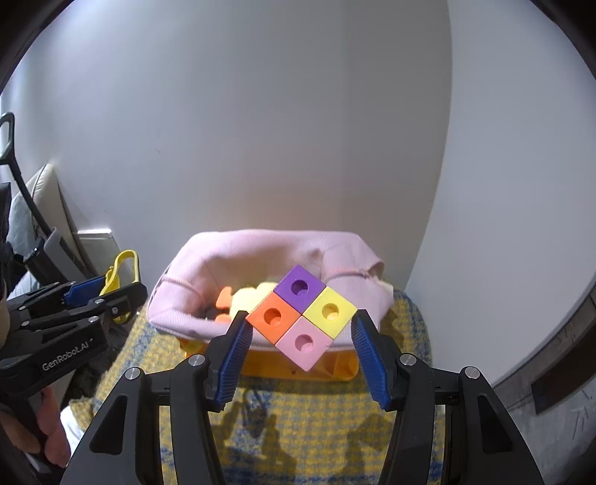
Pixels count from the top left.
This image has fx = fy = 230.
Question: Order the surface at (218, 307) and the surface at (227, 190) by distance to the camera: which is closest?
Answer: surface at (218, 307)

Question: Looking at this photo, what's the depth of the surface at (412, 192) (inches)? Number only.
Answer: 15.0

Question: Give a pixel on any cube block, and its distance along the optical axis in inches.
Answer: (302, 321), 4.2 inches

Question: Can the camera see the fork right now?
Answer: No.

